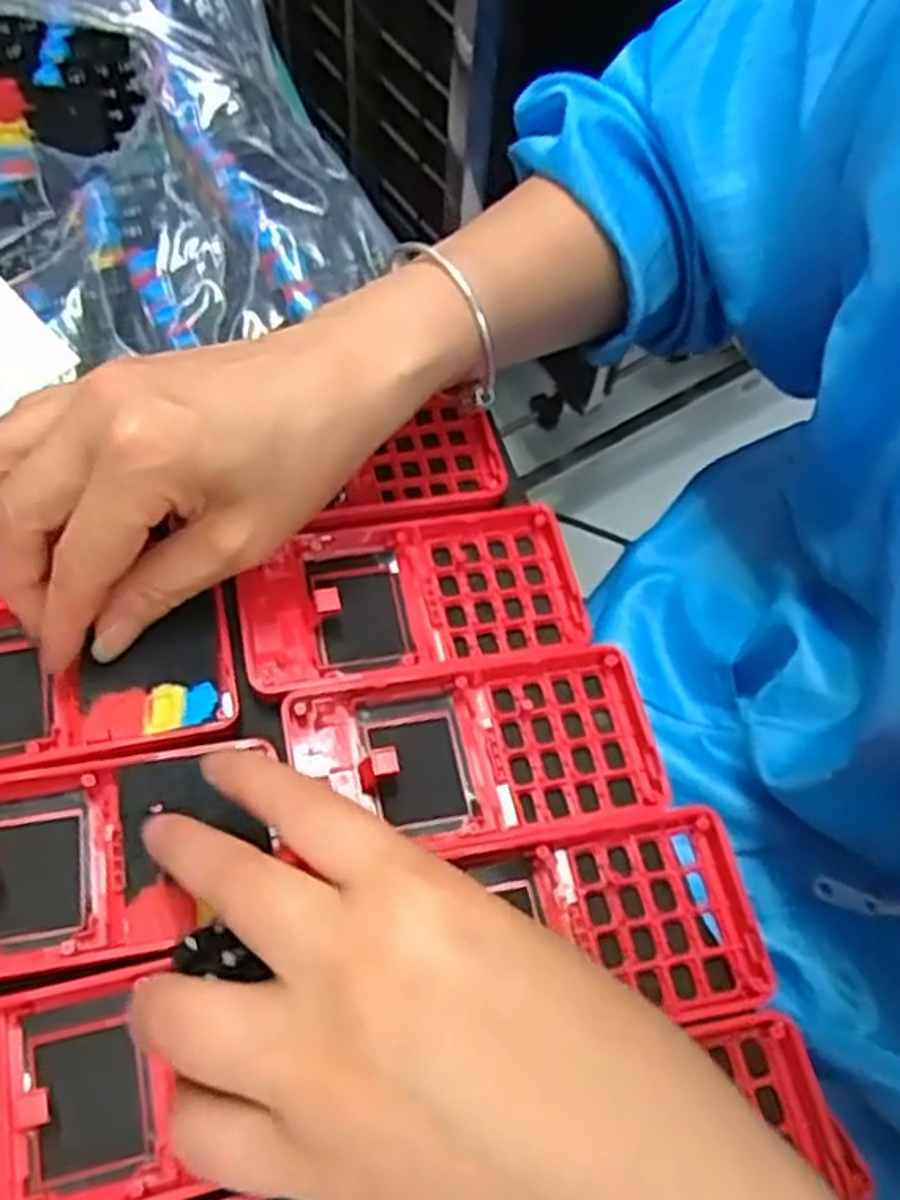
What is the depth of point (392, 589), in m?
0.346
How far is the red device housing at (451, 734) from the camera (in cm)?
32.8
